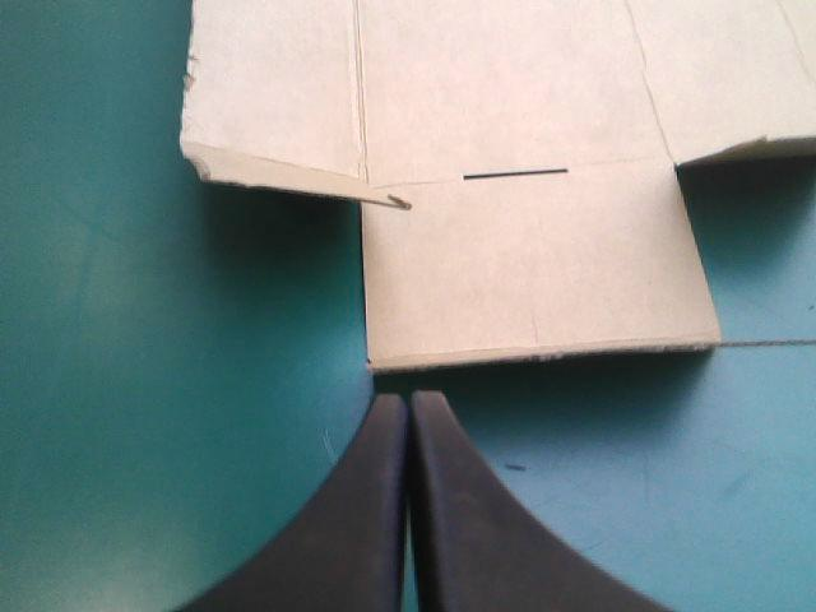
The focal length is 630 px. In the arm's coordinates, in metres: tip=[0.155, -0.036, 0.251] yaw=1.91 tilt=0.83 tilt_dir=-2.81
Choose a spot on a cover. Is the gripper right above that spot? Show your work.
Cover: pixel (536, 268)
Where the gripper would land: (406, 528)
Gap right in the image ~ 0.073 m
Gap up in the image ~ 0.128 m
Image right, in the arm's axes = (cos(yaw), sin(yaw)) = (cos(1.91), sin(1.91)) = (-0.333, 0.943)
Image up, in the arm's axes = (-sin(yaw), cos(yaw)) = (-0.943, -0.333)
Move = gap right * image right + gap up * image up = 0.073 * (-0.333, 0.943) + 0.128 * (-0.943, -0.333) = (-0.145, 0.026) m
New position = tip + move = (0.155, -0.036) + (-0.145, 0.026) = (0.010, -0.010) m
Distance to move = sqrt((-0.145)**2 + 0.026**2) = 0.147 m
Lined up (within 0.02 m)? 0.147 >= 0.02, so no
